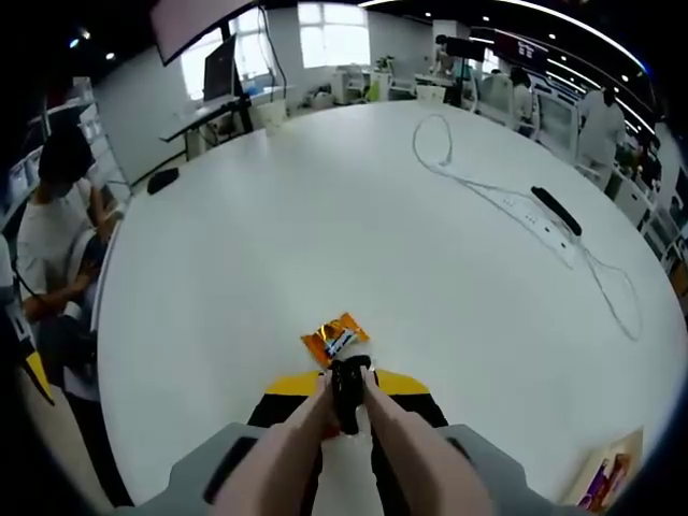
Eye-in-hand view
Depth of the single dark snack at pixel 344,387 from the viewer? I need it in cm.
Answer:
11.7 centimeters
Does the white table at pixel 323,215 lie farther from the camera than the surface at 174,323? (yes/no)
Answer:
yes
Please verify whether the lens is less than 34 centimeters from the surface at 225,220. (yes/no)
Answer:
yes
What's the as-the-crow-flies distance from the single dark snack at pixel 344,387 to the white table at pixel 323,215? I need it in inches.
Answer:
7.4 inches
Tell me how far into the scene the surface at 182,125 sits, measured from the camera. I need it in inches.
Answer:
19.1 inches
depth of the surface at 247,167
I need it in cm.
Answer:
36.5 centimeters
